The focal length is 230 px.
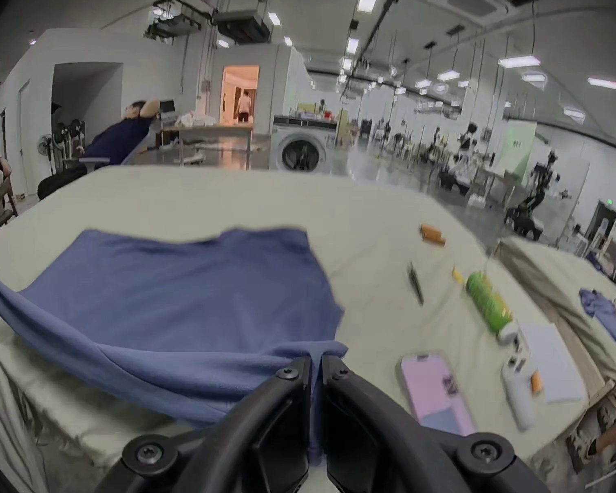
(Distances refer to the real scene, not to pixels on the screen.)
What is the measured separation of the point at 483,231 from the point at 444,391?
3139mm

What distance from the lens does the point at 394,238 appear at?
0.612m

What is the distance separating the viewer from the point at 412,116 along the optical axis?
21.086 feet

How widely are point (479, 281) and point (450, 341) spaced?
19.0 cm

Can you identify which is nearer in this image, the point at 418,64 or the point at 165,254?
the point at 165,254

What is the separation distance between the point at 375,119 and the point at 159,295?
8064 mm

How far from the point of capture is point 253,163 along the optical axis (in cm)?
391.7

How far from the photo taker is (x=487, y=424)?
7.15 inches

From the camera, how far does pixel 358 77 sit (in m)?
6.386

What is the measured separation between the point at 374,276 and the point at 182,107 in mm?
7399

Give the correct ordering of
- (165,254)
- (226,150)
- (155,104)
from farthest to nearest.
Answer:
(226,150) > (155,104) > (165,254)

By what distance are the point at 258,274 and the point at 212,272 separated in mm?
89

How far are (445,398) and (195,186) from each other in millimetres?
960

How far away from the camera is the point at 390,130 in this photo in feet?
22.350

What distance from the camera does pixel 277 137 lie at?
200.7 centimetres

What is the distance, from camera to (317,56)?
6.208 metres

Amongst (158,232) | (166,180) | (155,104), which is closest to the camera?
(158,232)

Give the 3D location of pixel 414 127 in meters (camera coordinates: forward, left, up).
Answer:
(6.592, -3.503, 4.057)

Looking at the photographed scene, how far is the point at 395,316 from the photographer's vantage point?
1.177 ft

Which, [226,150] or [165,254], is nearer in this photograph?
[165,254]

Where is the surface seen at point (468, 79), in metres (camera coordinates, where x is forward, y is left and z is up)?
(4.694, -4.720, 5.195)

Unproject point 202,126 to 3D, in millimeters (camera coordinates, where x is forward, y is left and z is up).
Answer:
(1902, 1021, 1152)

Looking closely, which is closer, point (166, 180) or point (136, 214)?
point (136, 214)
